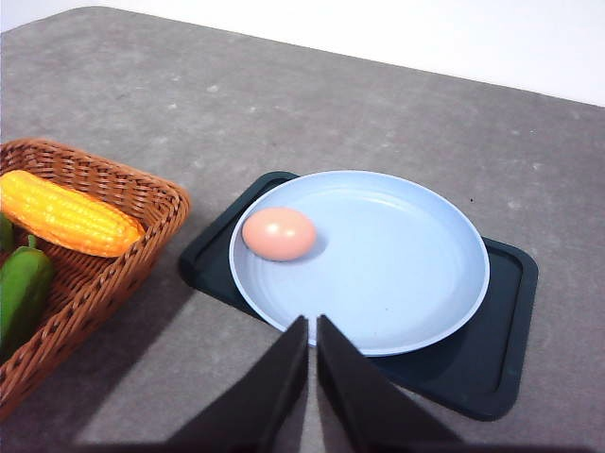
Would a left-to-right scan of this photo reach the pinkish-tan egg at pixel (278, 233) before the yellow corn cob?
No.
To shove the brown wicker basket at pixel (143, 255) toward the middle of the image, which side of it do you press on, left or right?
Left.
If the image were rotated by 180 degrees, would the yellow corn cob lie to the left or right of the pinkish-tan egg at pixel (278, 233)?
Right.
